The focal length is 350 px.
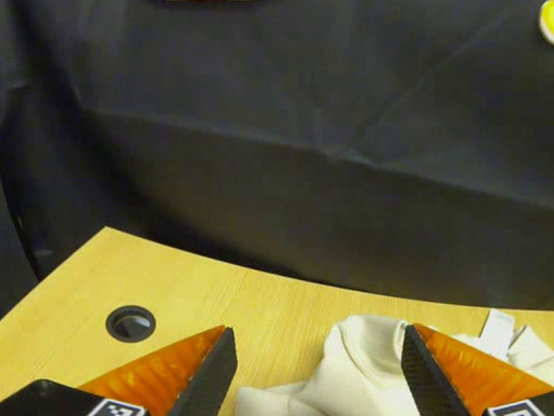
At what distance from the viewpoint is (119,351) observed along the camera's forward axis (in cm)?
27.5

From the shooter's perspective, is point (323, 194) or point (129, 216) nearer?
point (323, 194)

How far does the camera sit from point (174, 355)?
0.377ft

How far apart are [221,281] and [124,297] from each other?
0.113 meters

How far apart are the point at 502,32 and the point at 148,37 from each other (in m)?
0.332

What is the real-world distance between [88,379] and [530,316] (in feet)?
1.630

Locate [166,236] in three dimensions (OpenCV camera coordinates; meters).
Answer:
(-0.151, 0.044, 0.449)

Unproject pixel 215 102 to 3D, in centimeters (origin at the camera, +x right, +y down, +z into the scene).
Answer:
(-6.2, -11.3, 31.4)

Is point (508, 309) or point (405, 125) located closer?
point (405, 125)

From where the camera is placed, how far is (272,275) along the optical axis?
39.7 centimetres

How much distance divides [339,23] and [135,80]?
221 millimetres

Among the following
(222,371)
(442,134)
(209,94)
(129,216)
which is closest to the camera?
(222,371)

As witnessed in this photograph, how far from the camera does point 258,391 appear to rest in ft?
0.761

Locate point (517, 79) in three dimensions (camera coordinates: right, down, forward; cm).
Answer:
(19.7, -12.2, 21.5)

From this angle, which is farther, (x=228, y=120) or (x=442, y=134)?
(x=228, y=120)

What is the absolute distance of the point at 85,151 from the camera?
0.407 metres

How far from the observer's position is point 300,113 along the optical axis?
0.296 meters

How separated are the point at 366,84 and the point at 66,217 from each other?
507 mm

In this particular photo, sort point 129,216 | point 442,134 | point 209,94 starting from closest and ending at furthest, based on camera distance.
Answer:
1. point 442,134
2. point 209,94
3. point 129,216

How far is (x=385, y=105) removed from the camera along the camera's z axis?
26.9cm

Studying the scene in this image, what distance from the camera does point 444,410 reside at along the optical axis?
0.079 meters

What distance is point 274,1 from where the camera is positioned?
24.8 cm

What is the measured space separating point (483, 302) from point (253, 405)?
306mm
